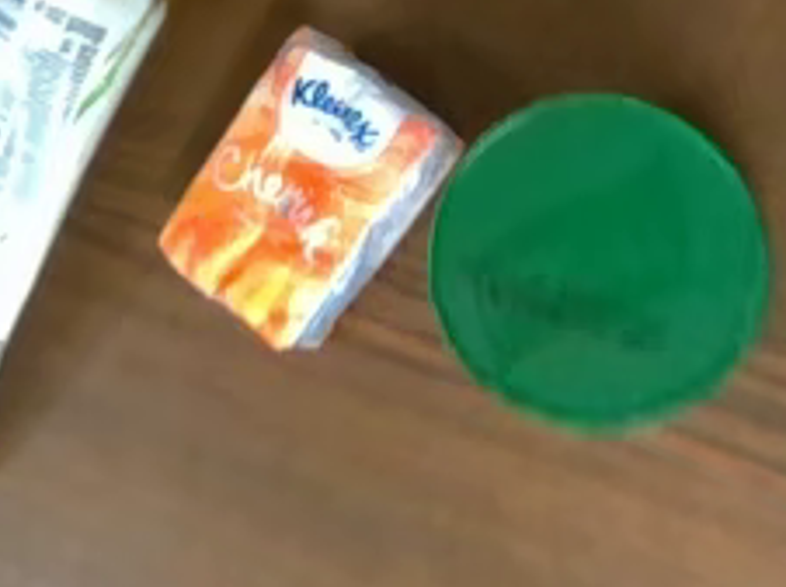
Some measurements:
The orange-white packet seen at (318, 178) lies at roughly 30.2 centimeters from the camera.
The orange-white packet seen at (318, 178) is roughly 7.4 centimeters across.
